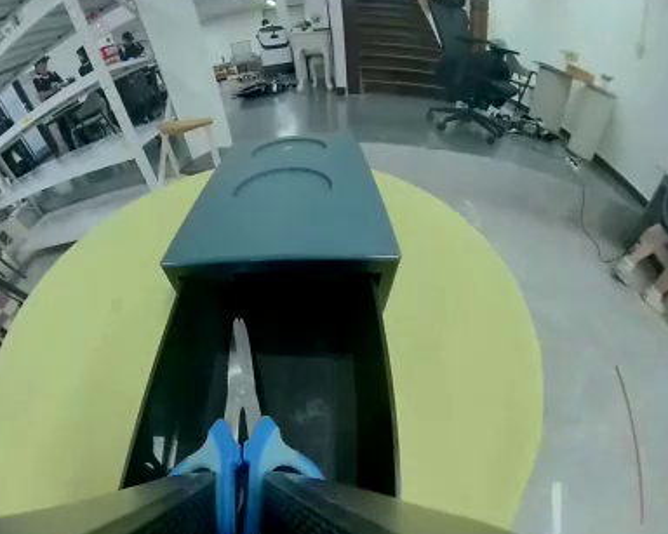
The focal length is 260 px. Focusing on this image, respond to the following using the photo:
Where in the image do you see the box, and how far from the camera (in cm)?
[286,214], 17.9 cm

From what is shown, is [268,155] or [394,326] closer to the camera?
[394,326]

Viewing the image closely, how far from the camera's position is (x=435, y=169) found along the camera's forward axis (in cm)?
177.5

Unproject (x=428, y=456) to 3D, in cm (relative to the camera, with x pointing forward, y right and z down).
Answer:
(13.8, 6.7, 11.0)

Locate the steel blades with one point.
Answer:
(239, 369)

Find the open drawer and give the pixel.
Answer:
(376, 397)

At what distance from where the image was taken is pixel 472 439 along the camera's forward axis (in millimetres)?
147

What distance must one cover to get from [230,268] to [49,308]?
0.919 feet

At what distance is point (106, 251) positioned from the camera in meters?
0.27

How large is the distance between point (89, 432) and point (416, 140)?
2055 millimetres

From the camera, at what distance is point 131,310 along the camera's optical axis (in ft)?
0.66

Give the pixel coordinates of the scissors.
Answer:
(232,494)

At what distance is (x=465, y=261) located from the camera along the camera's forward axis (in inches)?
10.45

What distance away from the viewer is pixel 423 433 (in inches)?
5.81

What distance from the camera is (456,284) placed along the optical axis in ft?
0.80

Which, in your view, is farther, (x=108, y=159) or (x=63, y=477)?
(x=108, y=159)

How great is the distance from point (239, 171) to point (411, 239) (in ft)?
0.59

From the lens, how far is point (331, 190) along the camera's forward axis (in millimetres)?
206

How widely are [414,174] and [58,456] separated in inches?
79.49

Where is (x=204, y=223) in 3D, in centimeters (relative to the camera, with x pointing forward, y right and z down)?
(17.2, -8.9, -3.5)
